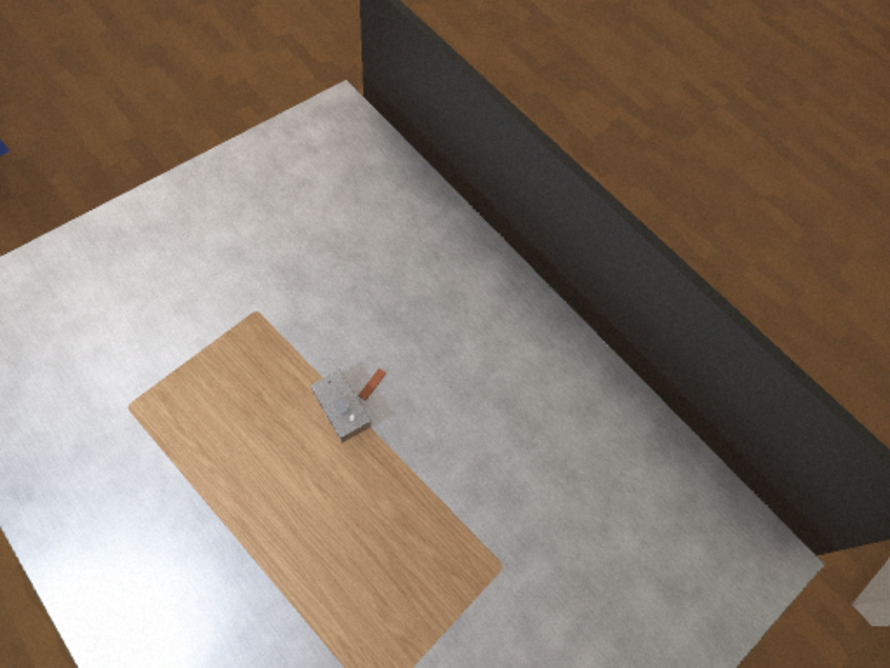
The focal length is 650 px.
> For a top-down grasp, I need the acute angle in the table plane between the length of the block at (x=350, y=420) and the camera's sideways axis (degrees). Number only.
58
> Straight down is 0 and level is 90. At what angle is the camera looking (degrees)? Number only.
26
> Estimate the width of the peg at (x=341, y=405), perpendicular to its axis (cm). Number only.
2.6
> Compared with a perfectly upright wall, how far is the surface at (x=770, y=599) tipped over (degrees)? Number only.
90
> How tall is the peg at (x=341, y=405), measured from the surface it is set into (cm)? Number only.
1.0
